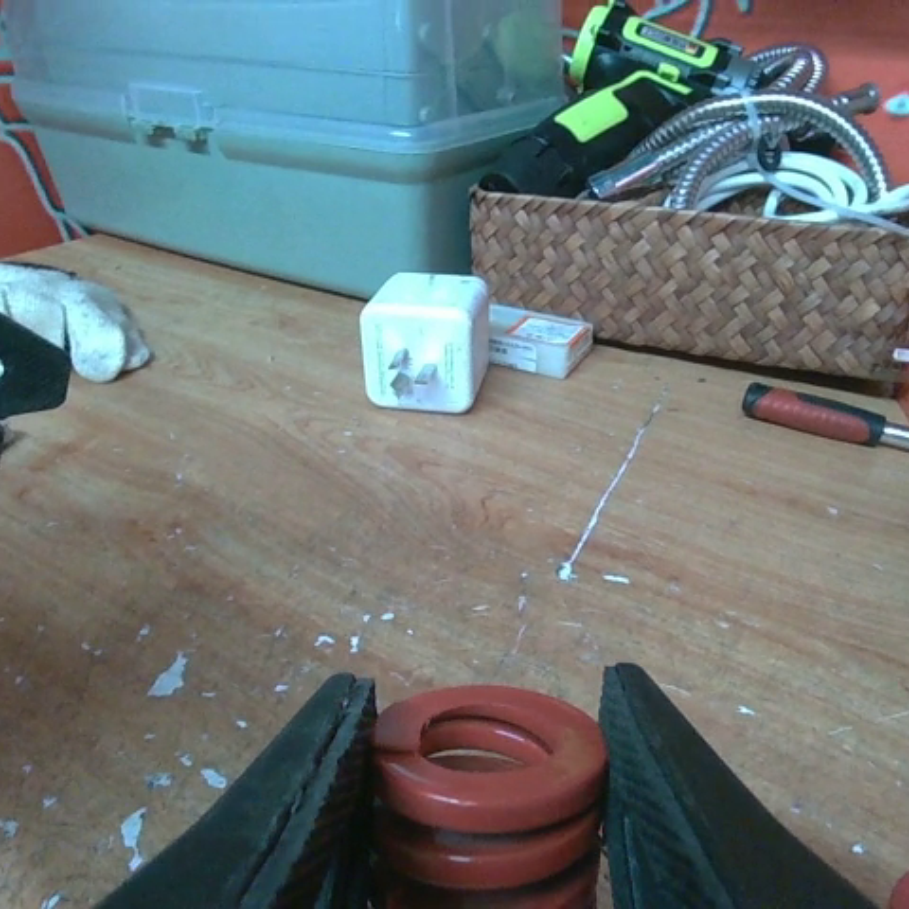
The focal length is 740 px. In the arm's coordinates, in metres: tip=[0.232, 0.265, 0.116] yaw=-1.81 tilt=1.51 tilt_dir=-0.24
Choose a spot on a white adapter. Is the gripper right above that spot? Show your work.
White adapter: at (423, 322)
Where the gripper would land: (489, 713)
Offset right in the picture ≈ -0.034 m
Offset up in the picture ≈ 0.274 m
Picture right, in the arm's axes = (cos(yaw), sin(yaw)) = (cos(-1.81), sin(-1.81)) = (-0.237, -0.972)
Picture up, in the arm's axes = (-sin(yaw), cos(yaw)) = (0.972, -0.237)
Move = offset right × picture right + offset up × picture up = -0.034 × (-0.237, -0.972) + 0.274 × (0.972, -0.237) = (0.274, -0.032) m
Target = tip + move = (0.232, 0.265) + (0.274, -0.032) = (0.506, 0.233) m
Distance to move = √(0.274² + (-0.032)²) = 0.276 m
Lined up (within 0.02 m)? 0.276 ≥ 0.02, so no
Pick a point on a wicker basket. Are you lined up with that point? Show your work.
Wicker basket: at (764, 292)
Where the gripper would land: (489, 713)
Offset right in the picture ≈ 0.147 m
Offset up in the picture ≈ 0.323 m
Picture right, in the arm's axes = (cos(yaw), sin(yaw)) = (cos(-1.81), sin(-1.81)) = (-0.237, -0.972)
Picture up, in the arm's axes = (-sin(yaw), cos(yaw)) = (0.972, -0.237)
Move = offset right × picture right + offset up × picture up = 0.147 × (-0.237, -0.972) + 0.323 × (0.972, -0.237) = (0.279, -0.219) m
Target = tip + move = (0.232, 0.265) + (0.279, -0.219) = (0.511, 0.046) m
Distance to move = √(0.279² + (-0.219)²) = 0.355 m
Lined up (within 0.02 m)? 0.355 ≥ 0.02, so no
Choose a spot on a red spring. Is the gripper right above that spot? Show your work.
Red spring: at (533, 771)
Where the gripper would land: (489, 713)
Offset right in the picture ≈ 0.005 m
Offset up in the picture ≈ -0.012 m
Picture right, in the arm's axes = (cos(yaw), sin(yaw)) = (cos(-1.81), sin(-1.81)) = (-0.237, -0.972)
Picture up, in the arm's axes = (-sin(yaw), cos(yaw)) = (0.972, -0.237)
Move = offset right × picture right + offset up × picture up = 0.005 × (-0.237, -0.972) + (-0.012) × (0.972, -0.237) = (-0.013, -0.002) m
Target = tip + move = (0.232, 0.265) + (-0.013, -0.002) = (0.219, 0.263) m
Distance to move = √((-0.013)² + (-0.002)²) = 0.013 m
Lined up (within 0.02 m)? 0.013 < 0.02, so yes
